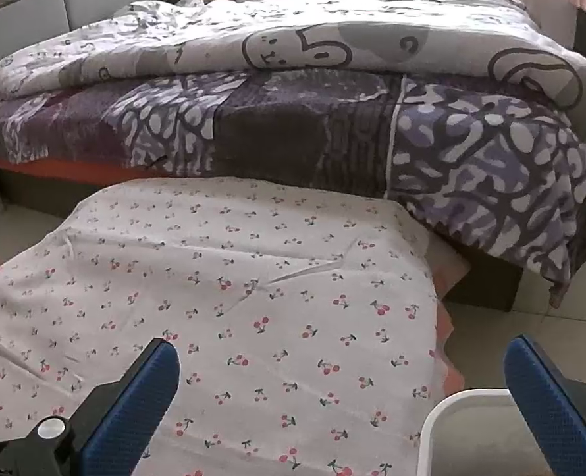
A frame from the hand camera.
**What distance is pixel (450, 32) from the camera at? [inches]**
Looks like 20.4 in.

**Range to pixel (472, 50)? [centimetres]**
It's about 50.2 cm away.

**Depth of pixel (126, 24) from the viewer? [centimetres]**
165.3 cm from the camera.

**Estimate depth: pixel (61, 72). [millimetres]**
1013 mm or so.

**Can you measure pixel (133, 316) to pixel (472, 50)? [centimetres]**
I get 55.9 cm.

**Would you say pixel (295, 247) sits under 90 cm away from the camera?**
yes

